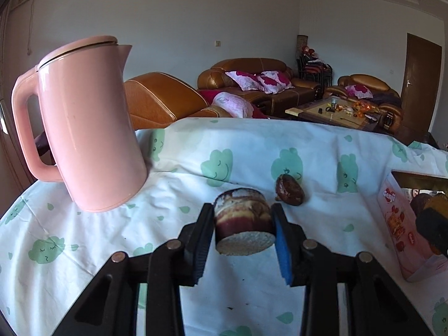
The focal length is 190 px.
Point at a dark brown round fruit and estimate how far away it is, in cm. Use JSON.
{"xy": [289, 191], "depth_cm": 21.2}
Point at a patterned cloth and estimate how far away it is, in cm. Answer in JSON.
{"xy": [347, 216], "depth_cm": 19.4}
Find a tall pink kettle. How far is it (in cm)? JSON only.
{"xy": [98, 134], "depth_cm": 17.5}
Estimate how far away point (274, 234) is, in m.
0.095
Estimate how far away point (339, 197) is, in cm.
21.8
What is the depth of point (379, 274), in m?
0.049
